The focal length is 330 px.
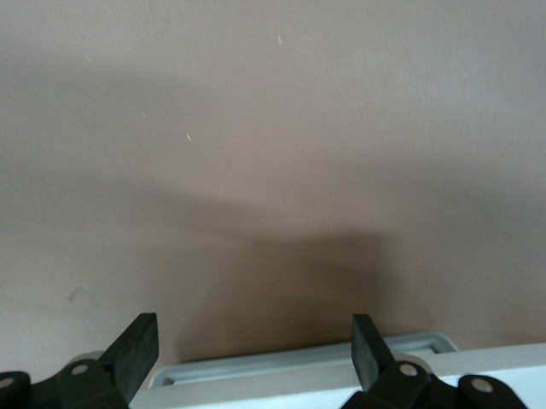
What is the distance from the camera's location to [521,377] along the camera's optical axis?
0.17m

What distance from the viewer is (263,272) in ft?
0.97

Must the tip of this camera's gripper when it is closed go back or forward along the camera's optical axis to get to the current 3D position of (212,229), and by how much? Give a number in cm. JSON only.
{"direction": "forward", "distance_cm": 11.4}

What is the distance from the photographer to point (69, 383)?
9.7cm

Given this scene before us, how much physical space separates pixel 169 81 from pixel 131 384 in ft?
0.64

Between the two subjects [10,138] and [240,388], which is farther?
[10,138]

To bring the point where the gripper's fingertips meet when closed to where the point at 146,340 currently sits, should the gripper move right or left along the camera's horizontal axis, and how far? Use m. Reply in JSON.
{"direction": "left", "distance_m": 0.044}

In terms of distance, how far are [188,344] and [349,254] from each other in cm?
17.9

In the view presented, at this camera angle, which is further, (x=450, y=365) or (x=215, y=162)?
(x=215, y=162)

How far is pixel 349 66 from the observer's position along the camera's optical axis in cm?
23.6

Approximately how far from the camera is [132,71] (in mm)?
233

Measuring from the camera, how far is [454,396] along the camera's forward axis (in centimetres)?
9.8

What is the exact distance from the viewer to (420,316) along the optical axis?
31.8 cm

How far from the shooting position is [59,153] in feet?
0.83

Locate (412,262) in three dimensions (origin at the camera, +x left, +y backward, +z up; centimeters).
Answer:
(-12.3, -29.5, -4.8)

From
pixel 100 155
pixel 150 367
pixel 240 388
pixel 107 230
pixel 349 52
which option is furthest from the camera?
pixel 107 230

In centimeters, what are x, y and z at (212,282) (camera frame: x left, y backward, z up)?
(5.6, -29.7, -6.7)

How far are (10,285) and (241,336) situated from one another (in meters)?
0.21

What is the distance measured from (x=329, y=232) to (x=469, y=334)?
0.19m

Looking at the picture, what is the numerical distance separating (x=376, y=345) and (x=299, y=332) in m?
0.21

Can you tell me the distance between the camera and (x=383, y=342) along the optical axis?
0.407 feet

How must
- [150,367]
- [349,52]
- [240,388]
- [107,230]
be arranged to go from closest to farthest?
[150,367]
[240,388]
[349,52]
[107,230]

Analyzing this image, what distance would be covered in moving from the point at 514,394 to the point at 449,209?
0.21m

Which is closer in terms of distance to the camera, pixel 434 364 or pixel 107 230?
pixel 434 364

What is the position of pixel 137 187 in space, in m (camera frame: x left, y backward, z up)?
(0.110, -0.264, 0.016)

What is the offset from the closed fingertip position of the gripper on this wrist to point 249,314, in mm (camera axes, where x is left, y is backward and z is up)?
(14, -146, -38)

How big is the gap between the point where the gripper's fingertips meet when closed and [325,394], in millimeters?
50
